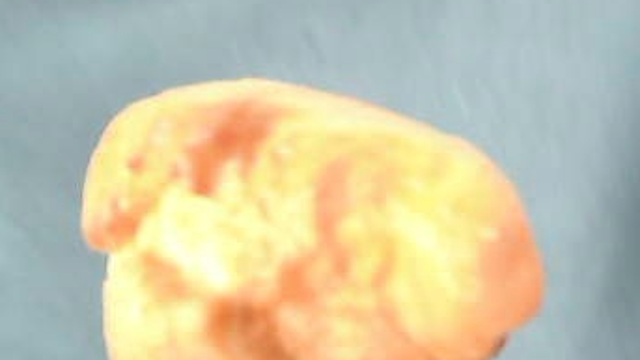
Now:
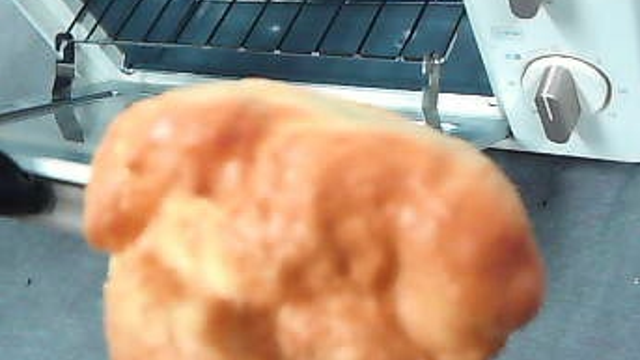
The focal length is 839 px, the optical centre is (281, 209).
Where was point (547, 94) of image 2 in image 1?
out of view
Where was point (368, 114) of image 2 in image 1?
moved
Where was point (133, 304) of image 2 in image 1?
moved
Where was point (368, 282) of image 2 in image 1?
moved
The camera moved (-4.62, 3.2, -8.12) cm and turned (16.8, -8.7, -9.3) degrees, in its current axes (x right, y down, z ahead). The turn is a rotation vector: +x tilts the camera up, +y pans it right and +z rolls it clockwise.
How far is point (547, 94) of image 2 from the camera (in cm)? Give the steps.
Same point in image 1: out of view, so can't triangulate
Estimated depth ~ 34.4 cm
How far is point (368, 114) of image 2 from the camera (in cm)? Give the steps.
Same point in image 1: it moved, so can't triangulate
Estimated depth ~ 9.3 cm
